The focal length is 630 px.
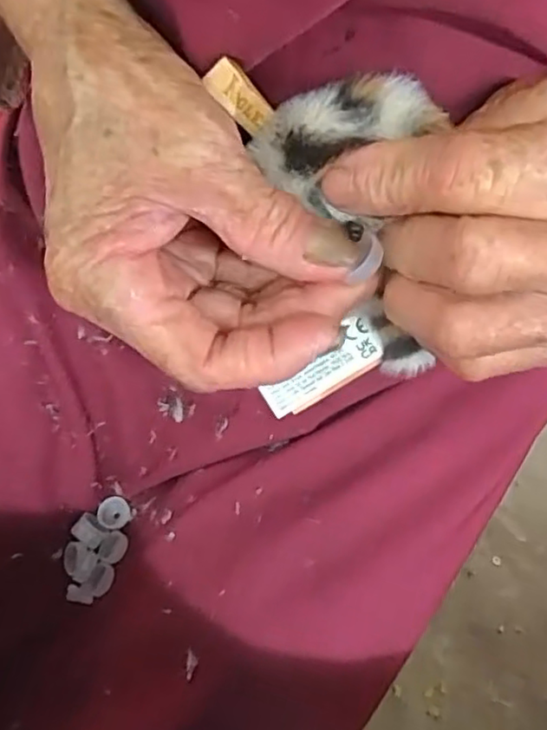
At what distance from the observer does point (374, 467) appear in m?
0.268

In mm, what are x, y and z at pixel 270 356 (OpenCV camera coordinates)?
(-1, -2, 179)

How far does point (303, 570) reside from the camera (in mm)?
251

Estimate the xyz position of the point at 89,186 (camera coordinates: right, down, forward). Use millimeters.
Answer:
(-50, -48, 170)

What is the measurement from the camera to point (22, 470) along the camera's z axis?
0.292 metres

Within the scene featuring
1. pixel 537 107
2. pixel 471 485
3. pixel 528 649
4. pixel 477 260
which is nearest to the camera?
pixel 477 260

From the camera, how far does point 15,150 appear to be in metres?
0.318

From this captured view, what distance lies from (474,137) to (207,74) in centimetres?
7.8

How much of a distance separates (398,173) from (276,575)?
163mm

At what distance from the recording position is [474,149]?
14.7 centimetres

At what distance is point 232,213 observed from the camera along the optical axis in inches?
7.05

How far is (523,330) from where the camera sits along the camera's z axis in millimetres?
165

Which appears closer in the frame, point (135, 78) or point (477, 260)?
point (477, 260)

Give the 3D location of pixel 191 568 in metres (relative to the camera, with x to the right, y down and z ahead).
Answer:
(-0.035, 0.086, 0.260)

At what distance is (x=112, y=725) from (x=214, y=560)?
7.6 centimetres

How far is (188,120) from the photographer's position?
6.54 inches

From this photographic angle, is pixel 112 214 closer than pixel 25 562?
Yes

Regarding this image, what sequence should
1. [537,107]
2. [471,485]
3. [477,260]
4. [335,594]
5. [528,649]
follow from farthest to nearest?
[528,649] > [471,485] > [335,594] > [537,107] > [477,260]

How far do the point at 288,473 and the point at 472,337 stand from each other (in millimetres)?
126

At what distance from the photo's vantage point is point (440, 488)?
0.271 meters

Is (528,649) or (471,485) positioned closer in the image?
(471,485)

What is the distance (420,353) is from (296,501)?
0.085 m

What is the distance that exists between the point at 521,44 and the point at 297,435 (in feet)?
0.535
